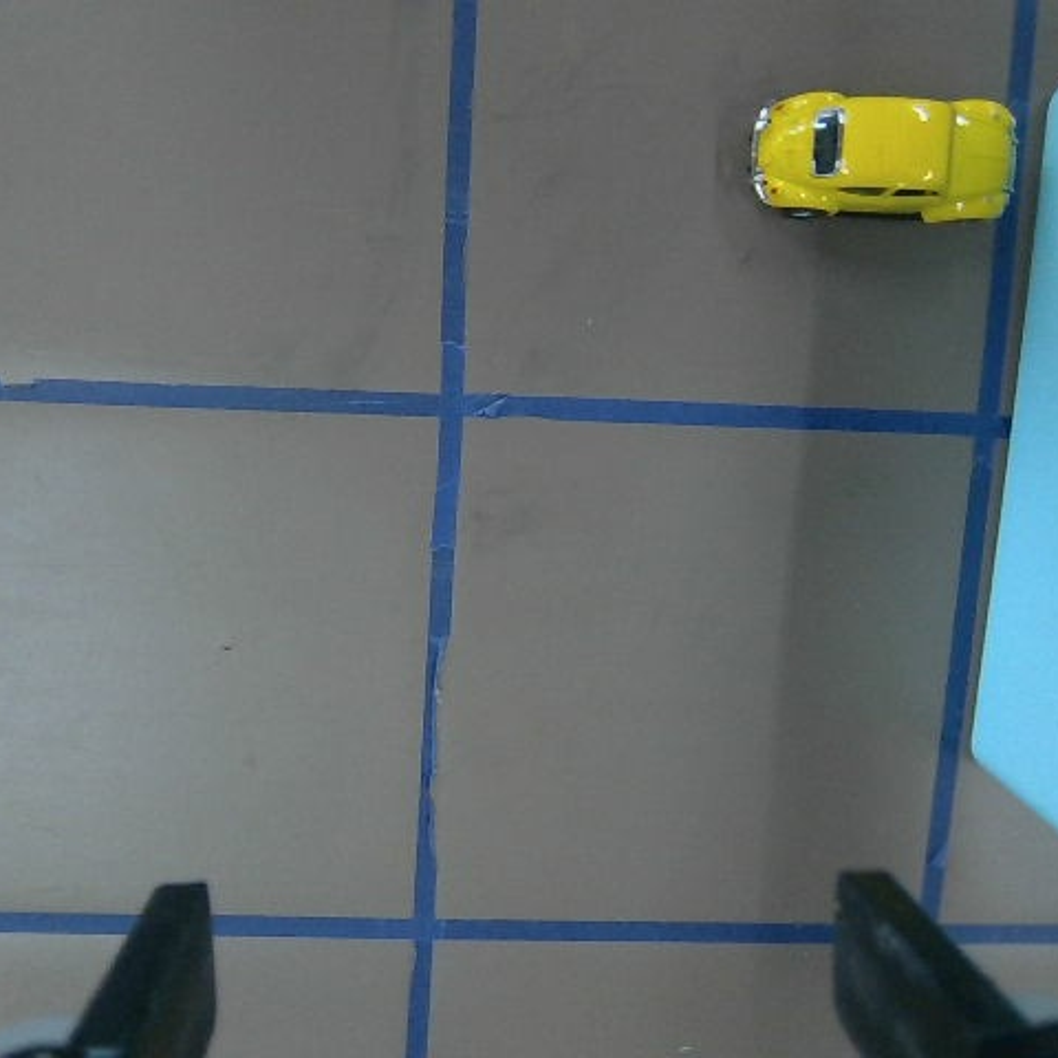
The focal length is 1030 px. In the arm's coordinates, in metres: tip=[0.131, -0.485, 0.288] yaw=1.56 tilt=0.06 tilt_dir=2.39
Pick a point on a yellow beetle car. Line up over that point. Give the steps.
Yellow beetle car: pixel (829, 153)
Where the gripper would land: (444, 614)
Offset right in the image ≈ 0.152 m
Offset up in the image ≈ 0.185 m
Image right, in the arm's axes = (cos(yaw), sin(yaw)) = (cos(1.56), sin(1.56)) = (0.011, 1.000)
Image up, in the arm's axes = (-sin(yaw), cos(yaw)) = (-1.000, 0.011)
Move = offset right · image right + offset up · image up = 0.152 · (0.011, 1.000) + 0.185 · (-1.000, 0.011) = (-0.183, 0.154) m
Target = tip + move = (0.131, -0.485) + (-0.183, 0.154) = (-0.052, -0.331) m
Distance to move = √((-0.183)² + 0.154²) = 0.239 m
Lined up before the move (within 0.02 m)? 0.239 ≥ 0.02, so no
